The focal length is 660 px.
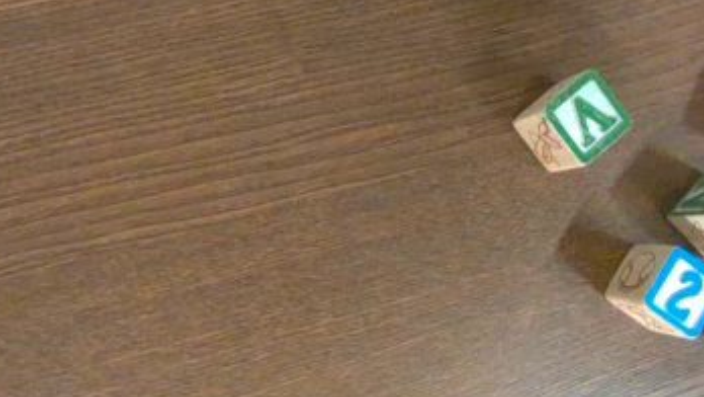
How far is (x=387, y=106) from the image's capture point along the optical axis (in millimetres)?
292

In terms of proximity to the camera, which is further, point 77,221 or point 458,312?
point 458,312

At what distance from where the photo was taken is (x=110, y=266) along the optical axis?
26.8 centimetres

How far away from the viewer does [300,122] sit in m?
0.285

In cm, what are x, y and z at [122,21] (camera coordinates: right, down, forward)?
(-9.6, -7.4, 27.6)

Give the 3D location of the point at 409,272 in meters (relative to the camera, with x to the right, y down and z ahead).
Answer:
(0.025, 0.033, 0.289)

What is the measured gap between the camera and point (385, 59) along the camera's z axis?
293 mm

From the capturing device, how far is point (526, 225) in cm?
29.9

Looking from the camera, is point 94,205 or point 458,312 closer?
point 94,205

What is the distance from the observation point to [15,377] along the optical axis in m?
0.259

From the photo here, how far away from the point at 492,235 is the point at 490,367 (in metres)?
0.059

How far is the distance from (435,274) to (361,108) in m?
0.080

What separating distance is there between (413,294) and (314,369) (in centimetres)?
5.4

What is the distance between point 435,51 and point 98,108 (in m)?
0.148

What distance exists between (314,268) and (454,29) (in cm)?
12.4

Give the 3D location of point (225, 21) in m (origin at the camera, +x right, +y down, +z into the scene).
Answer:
(-0.054, -0.075, 0.283)

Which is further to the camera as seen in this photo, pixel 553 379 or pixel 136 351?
pixel 553 379

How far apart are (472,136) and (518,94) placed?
0.098 feet

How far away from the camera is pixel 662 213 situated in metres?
0.311

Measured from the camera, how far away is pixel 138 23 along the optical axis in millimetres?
277

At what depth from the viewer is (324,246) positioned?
0.929 ft
